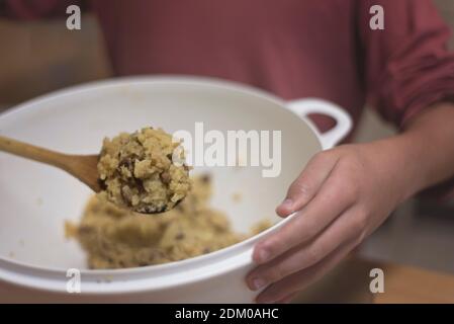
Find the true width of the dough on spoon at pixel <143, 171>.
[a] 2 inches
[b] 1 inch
[a] 2 inches
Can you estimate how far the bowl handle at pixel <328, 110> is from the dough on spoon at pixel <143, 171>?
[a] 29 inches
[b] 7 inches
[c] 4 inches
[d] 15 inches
[b] 7 inches
